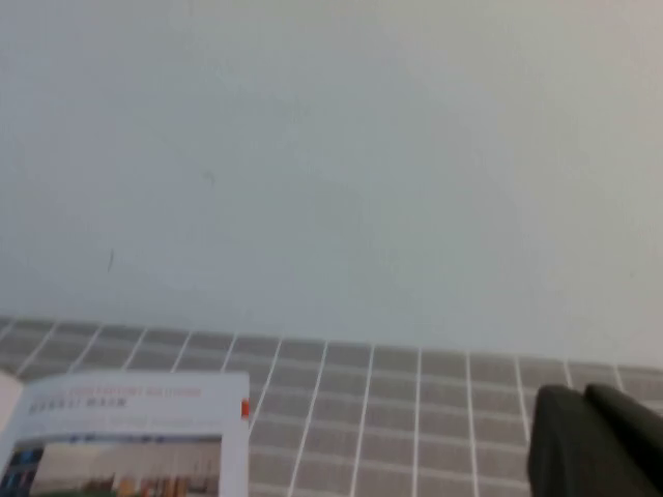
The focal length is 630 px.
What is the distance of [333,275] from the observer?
2.018 feet

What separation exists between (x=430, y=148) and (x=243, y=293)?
0.243 meters

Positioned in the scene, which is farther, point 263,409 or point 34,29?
point 263,409

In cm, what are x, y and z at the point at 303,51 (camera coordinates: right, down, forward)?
(-2.1, -16.4, 49.1)

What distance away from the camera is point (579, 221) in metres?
0.551

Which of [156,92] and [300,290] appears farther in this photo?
[300,290]

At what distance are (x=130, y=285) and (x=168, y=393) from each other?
0.434ft

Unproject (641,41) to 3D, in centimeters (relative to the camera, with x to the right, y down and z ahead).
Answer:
(22.8, -16.1, 46.2)

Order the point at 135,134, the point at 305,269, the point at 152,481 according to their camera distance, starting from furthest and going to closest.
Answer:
the point at 305,269, the point at 135,134, the point at 152,481

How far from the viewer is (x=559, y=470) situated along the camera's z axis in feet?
0.331

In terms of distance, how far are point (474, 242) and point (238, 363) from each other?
0.853 ft

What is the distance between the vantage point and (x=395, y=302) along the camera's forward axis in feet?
2.055

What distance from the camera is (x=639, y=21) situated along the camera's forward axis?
17.85 inches

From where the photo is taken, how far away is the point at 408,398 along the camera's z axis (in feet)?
1.952

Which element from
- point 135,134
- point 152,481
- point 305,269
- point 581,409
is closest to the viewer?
point 581,409

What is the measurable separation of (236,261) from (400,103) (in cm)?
22.5

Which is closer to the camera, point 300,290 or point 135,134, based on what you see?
point 135,134

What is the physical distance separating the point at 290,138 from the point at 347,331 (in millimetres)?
222

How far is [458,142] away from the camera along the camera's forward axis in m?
0.521

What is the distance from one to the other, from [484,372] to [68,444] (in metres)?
0.388

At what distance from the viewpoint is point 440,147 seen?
0.525 m

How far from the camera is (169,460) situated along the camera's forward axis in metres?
0.519

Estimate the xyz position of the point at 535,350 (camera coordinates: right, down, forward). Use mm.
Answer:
(209, 90, 642)
